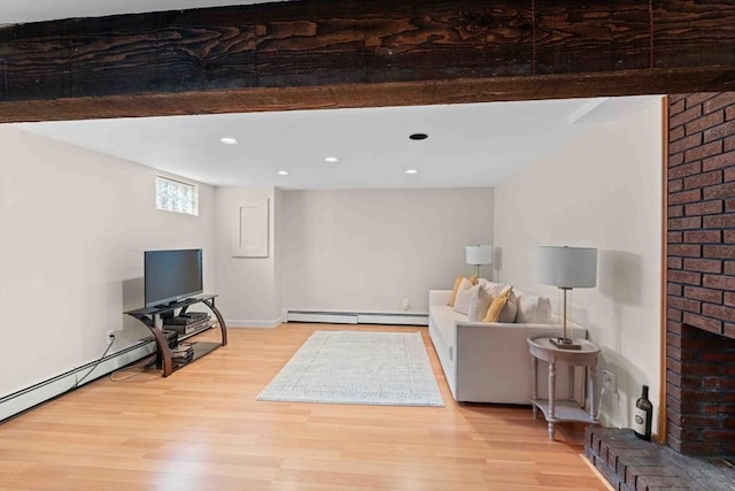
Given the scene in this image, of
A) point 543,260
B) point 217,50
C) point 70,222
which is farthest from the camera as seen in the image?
point 70,222

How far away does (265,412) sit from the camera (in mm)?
2631

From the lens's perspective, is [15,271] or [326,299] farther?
[326,299]

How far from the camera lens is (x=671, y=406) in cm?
185

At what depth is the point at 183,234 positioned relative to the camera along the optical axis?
177 inches

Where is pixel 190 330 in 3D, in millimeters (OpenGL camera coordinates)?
(-2092, -1002, -3920)

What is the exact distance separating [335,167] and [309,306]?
2.62 meters

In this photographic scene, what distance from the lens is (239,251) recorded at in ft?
17.1

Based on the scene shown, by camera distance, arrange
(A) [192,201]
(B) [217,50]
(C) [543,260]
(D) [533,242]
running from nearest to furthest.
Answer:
(B) [217,50], (C) [543,260], (D) [533,242], (A) [192,201]

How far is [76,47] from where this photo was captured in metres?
1.14

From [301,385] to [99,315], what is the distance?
2113mm

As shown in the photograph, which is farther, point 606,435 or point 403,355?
point 403,355

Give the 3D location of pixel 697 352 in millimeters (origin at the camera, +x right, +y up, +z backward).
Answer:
(1767, -572, -1779)

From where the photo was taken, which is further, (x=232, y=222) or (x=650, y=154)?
(x=232, y=222)

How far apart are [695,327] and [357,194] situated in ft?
14.1

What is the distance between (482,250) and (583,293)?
75.6 inches

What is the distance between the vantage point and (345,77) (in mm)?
1028

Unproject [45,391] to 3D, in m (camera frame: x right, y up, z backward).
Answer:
(-2.67, -1.21, -2.75)

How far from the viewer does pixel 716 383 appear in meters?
1.79

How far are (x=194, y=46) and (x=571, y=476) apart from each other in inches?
110

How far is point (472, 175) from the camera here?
4242mm

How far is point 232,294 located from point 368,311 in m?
2.16

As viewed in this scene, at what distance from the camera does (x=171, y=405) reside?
2.75 meters
